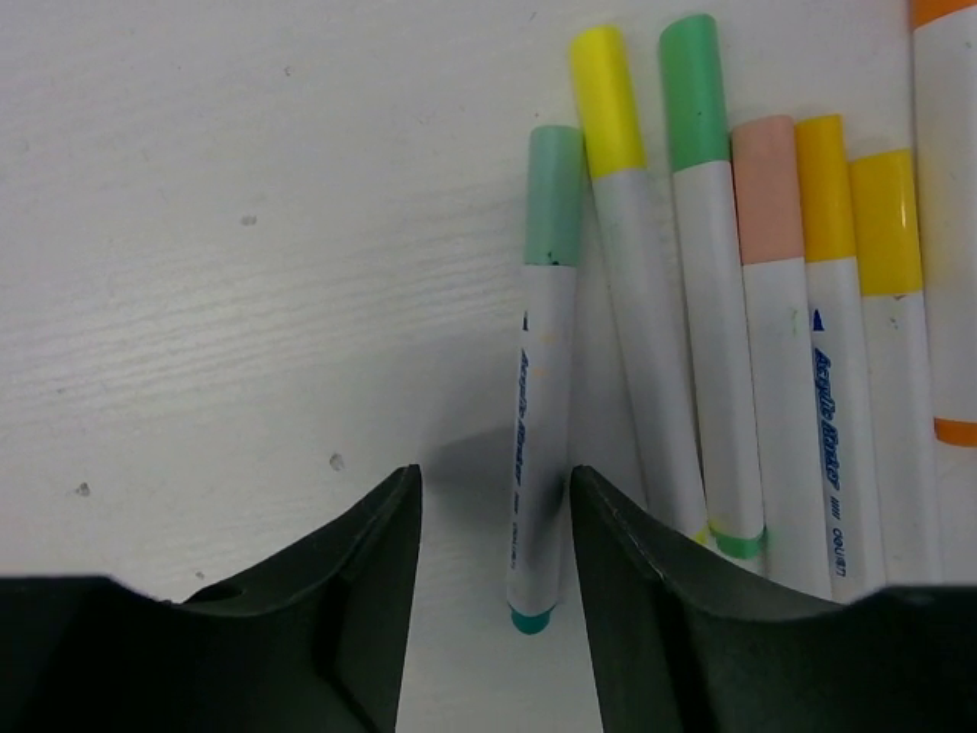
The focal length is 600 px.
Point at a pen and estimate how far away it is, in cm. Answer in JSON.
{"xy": [547, 271], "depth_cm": 14.2}
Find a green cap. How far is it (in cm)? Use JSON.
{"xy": [690, 41], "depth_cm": 12.6}
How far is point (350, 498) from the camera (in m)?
0.163
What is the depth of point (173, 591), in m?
0.173
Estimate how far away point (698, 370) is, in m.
0.145
